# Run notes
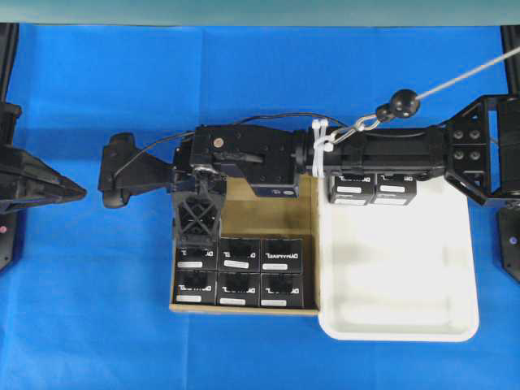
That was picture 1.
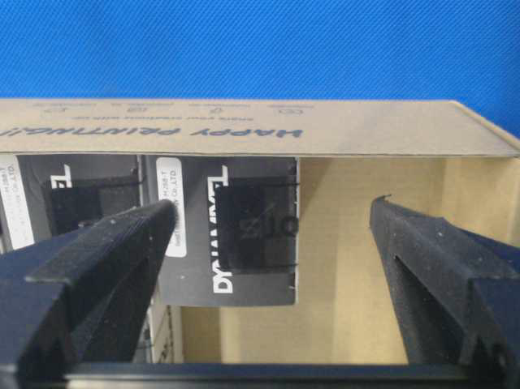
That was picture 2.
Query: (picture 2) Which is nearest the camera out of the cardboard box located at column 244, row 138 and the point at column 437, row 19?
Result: the cardboard box located at column 244, row 138
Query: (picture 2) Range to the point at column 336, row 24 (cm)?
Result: approximately 19.8 centimetres
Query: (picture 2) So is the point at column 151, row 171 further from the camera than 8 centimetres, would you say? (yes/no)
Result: yes
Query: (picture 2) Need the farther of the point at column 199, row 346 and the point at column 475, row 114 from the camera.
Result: the point at column 199, row 346
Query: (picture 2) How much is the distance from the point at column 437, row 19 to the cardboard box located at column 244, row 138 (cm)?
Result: approximately 9.3 centimetres
